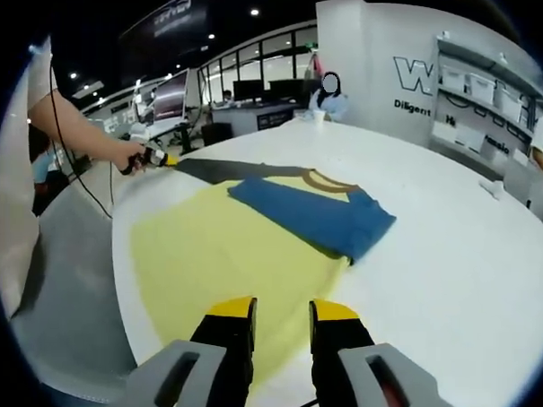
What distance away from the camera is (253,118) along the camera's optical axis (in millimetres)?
2203

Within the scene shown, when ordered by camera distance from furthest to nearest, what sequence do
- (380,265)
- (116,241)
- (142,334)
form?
(116,241), (380,265), (142,334)

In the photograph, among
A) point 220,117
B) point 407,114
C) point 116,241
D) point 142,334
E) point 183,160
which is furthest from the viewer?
point 220,117

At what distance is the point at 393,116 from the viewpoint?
1.958 metres

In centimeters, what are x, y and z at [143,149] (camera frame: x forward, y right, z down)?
(43.7, -36.5, -15.8)

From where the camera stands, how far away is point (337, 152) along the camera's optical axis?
0.591 m

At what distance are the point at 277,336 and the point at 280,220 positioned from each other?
0.621 ft

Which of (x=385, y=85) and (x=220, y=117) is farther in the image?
(x=220, y=117)

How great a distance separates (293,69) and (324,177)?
12.963 feet

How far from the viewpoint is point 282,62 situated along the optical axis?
10.970ft

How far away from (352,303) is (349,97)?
109.96 inches

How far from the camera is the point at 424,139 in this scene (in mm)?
1750

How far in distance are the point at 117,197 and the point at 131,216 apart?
0.659ft

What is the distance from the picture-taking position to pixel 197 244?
28.4 cm

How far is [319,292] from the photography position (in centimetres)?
20.1

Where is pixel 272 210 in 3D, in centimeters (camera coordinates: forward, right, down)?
(33.9, 0.2, 1.2)

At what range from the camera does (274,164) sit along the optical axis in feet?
1.715

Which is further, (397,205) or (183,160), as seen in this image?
(183,160)

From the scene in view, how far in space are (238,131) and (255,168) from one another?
7.394 ft

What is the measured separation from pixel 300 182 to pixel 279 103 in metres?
2.352

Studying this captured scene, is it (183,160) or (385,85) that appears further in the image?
(385,85)

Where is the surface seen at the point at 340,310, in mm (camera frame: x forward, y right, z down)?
(84, 36, 56)

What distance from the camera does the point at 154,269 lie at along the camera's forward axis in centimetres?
24.3
